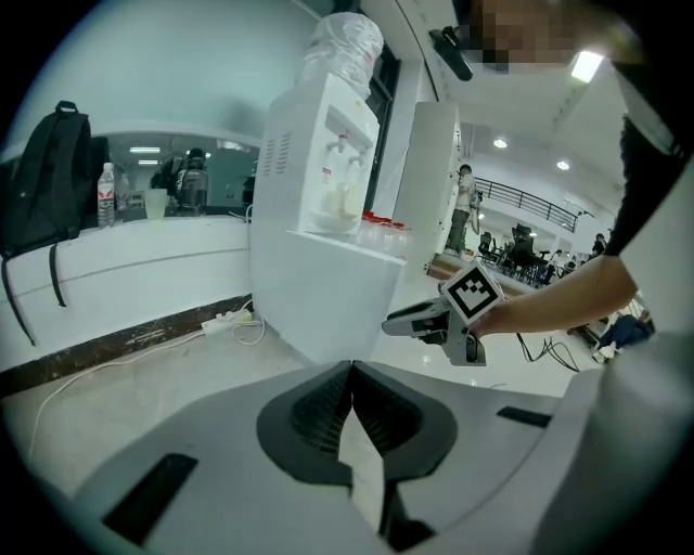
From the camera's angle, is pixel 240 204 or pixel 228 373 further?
pixel 240 204

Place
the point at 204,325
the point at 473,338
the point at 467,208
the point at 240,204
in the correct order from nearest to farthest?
the point at 473,338
the point at 204,325
the point at 240,204
the point at 467,208

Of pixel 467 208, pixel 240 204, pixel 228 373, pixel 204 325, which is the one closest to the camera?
pixel 228 373

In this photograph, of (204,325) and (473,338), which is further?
(204,325)

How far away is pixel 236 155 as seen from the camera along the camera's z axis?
716 millimetres

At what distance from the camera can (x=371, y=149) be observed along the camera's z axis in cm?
50.0

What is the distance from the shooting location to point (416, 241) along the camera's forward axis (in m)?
1.43

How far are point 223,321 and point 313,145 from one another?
653 millimetres

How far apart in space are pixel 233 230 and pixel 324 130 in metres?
0.43

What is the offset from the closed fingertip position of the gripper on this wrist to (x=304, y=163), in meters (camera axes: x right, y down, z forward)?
(-0.113, -0.337, 0.235)

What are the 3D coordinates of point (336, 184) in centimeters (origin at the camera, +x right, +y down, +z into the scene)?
(-3.3, -30.0, 47.7)

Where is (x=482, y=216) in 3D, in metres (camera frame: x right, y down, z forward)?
(5.742, -2.688, 5.569)

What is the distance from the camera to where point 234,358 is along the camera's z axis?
440 millimetres

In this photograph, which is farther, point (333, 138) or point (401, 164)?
point (401, 164)

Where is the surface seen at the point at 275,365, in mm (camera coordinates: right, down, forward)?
(-226, 277, 463)

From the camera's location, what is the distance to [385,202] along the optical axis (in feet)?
4.99

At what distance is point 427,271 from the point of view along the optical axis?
2.04m

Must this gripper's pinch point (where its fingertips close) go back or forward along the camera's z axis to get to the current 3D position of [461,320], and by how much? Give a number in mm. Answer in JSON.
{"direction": "forward", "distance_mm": 93}

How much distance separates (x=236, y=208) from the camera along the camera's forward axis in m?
0.70

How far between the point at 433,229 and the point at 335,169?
47.05 inches

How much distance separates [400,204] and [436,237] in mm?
536

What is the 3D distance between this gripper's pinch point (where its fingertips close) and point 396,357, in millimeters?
588

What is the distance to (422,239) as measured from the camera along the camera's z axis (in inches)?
55.02

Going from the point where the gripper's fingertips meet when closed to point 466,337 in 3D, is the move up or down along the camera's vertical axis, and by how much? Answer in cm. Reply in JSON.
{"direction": "down", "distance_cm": 3.5}

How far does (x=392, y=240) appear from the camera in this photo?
1087 millimetres

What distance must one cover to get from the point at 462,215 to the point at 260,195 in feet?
9.79

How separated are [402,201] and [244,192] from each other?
1.32 m
